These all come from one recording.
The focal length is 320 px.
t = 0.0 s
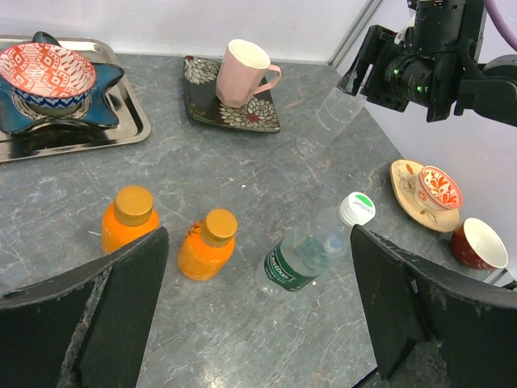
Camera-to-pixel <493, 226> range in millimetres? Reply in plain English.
749 mm or so.
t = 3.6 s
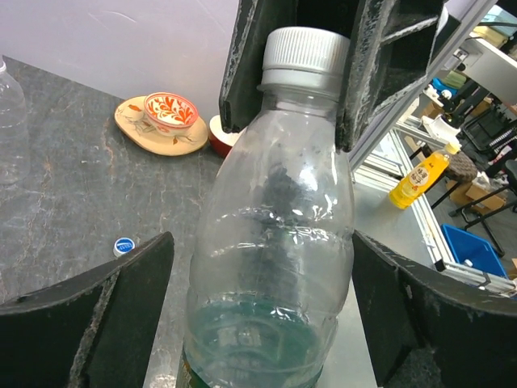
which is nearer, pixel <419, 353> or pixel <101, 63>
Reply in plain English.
That's pixel <419, 353>.
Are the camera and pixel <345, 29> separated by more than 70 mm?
Yes
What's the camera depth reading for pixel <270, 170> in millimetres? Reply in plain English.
Roughly 97 mm.
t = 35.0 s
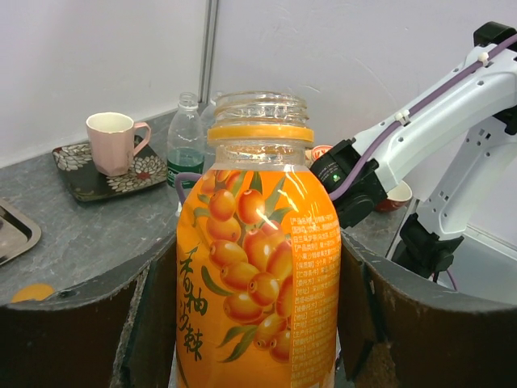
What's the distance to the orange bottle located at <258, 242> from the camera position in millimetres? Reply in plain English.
Close to 96 mm.
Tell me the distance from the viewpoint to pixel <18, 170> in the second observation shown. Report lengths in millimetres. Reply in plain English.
I'd estimate 501 mm.
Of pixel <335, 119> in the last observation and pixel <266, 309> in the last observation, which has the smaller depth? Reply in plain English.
Going with pixel <266, 309> in the last observation.
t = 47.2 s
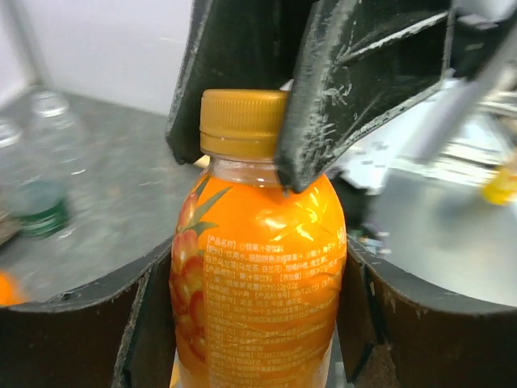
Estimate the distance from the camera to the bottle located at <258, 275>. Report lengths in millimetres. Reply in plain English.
I'd estimate 89 mm.
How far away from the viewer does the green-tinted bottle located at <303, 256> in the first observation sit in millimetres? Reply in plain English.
The depth is 362 mm.
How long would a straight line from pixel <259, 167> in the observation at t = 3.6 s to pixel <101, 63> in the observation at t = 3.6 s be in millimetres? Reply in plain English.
Somewhere around 800 mm.
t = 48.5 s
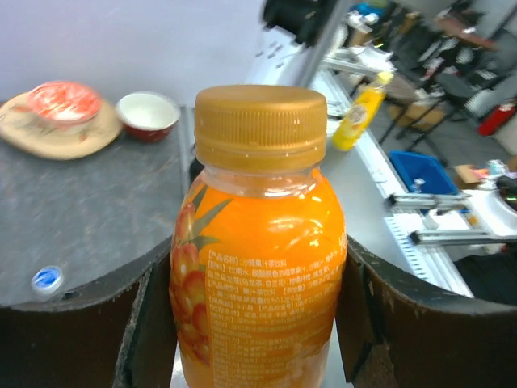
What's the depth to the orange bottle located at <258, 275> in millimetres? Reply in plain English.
Maybe 87 mm.
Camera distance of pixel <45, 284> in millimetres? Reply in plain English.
Approximately 418 mm.
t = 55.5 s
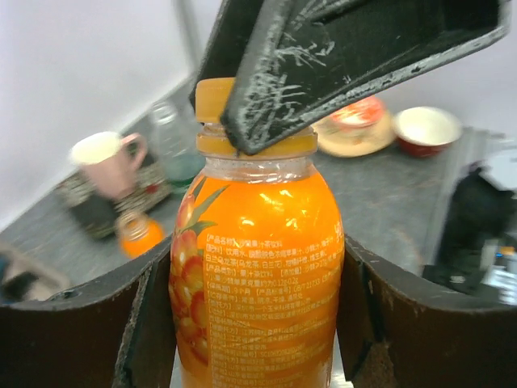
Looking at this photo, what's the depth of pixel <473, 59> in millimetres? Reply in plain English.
Its depth is about 599 mm.
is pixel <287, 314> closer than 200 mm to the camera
Yes
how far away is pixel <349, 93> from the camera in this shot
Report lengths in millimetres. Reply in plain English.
Roughly 89 mm from the viewpoint.
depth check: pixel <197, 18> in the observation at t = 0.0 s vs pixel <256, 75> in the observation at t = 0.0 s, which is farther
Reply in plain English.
Pixel <197, 18> in the observation at t = 0.0 s is further.
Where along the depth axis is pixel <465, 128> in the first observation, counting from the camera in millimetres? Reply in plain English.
754 mm, roughly.
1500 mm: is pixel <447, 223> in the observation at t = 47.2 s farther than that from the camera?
No
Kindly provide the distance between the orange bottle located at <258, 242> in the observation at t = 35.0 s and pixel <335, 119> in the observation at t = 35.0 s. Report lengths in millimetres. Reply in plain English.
About 827 mm, straight-line.
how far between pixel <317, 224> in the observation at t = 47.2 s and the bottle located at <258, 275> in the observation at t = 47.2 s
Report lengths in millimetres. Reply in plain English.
23 mm or so.
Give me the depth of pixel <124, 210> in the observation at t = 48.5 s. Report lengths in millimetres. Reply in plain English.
The depth is 544 mm.
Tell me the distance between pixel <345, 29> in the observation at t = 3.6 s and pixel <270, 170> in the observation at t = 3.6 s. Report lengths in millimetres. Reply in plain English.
roughly 95 mm
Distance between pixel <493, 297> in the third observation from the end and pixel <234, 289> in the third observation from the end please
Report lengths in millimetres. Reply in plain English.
Somewhere around 652 mm.
